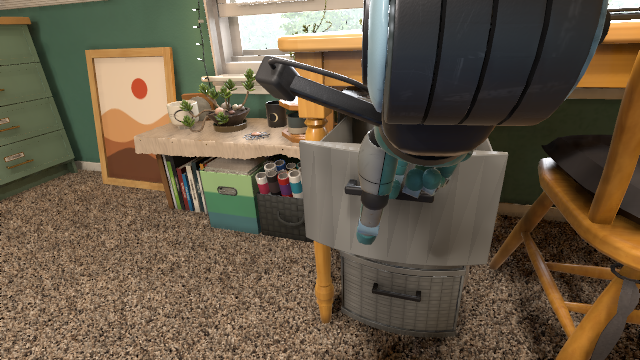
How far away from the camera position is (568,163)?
67.9cm

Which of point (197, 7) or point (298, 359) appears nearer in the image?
point (298, 359)

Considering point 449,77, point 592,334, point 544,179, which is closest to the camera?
point 449,77

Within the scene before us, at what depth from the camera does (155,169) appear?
180.9 centimetres

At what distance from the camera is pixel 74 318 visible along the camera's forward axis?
1010mm

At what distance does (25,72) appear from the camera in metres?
1.797

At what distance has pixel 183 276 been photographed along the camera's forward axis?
3.853ft

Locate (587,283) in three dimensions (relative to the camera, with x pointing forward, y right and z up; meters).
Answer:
(1.052, 0.829, -0.321)

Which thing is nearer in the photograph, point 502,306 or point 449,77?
point 449,77

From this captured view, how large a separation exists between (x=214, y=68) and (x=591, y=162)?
148.2 cm

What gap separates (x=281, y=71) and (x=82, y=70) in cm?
215.7

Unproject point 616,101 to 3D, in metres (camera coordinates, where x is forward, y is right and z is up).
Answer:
(1.169, 1.021, 0.270)

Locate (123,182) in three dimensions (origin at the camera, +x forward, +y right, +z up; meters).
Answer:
(1.886, -1.092, -0.014)

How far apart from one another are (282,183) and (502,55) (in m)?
1.143

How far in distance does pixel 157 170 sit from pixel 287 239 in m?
0.916

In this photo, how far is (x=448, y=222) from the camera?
0.481 metres

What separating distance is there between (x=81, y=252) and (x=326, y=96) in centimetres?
149.7

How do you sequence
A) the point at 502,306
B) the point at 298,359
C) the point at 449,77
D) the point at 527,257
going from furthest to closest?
the point at 527,257, the point at 502,306, the point at 298,359, the point at 449,77

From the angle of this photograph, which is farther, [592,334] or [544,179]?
[544,179]

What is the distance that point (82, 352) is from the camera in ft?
2.959

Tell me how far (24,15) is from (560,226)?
280.2 cm

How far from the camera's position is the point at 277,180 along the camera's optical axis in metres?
1.256

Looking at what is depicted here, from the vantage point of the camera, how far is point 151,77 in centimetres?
169.0
